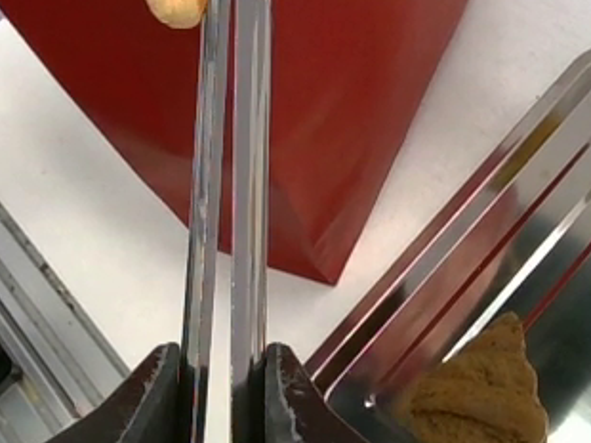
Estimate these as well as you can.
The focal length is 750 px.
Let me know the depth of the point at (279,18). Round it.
~0.35 metres
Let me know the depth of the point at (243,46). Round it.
~0.15 metres
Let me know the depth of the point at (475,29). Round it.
~0.58 metres
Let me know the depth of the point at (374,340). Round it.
~0.48 metres
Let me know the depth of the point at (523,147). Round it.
~0.51 metres
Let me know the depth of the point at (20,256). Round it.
~0.61 metres
